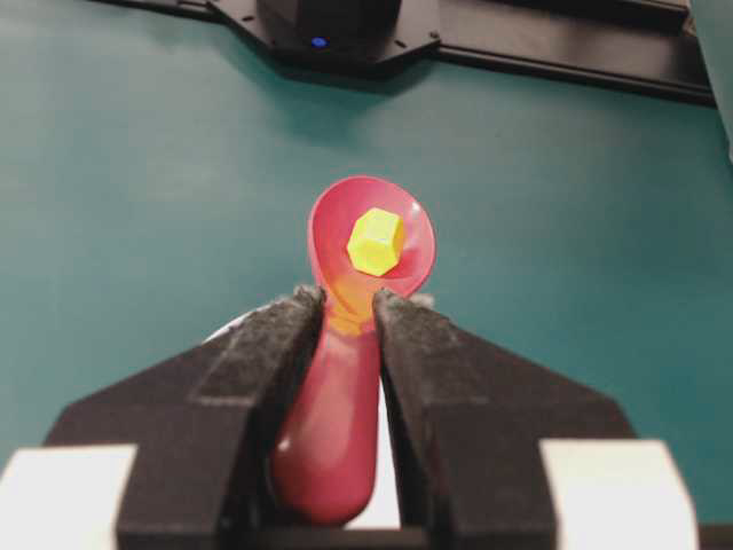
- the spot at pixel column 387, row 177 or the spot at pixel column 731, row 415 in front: the spot at pixel column 731, row 415
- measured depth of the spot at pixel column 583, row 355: 0.459 meters
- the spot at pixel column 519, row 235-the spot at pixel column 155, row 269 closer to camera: the spot at pixel column 155, row 269
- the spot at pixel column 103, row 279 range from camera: 0.429 meters
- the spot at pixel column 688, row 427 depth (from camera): 0.437 meters
